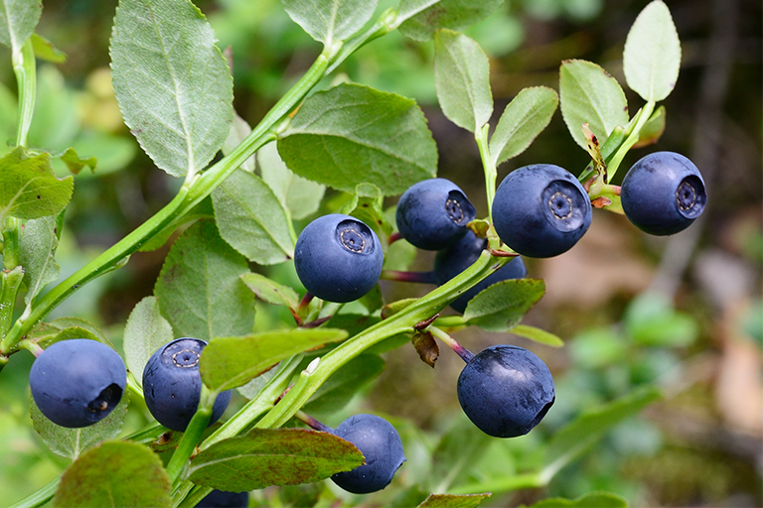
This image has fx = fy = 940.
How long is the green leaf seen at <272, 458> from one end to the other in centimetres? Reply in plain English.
I'd say 1.4 centimeters.
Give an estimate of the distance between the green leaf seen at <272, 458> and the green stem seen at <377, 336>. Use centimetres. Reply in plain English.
roughly 1.5 centimeters
